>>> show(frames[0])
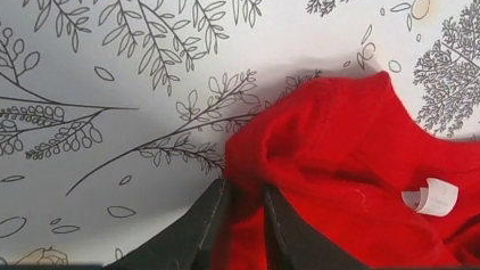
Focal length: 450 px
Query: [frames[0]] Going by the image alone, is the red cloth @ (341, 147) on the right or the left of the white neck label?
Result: left
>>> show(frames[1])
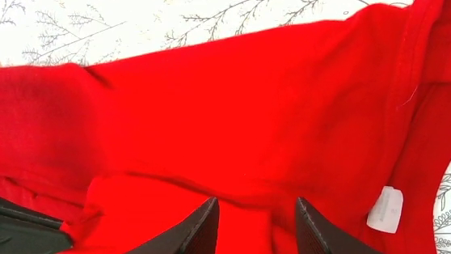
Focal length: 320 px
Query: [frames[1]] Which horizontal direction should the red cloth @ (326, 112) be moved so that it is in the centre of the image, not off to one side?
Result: left
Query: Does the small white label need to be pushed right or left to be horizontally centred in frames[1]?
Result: left
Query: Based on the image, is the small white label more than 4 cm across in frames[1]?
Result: No.
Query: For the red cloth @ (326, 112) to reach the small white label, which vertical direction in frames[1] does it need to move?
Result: down
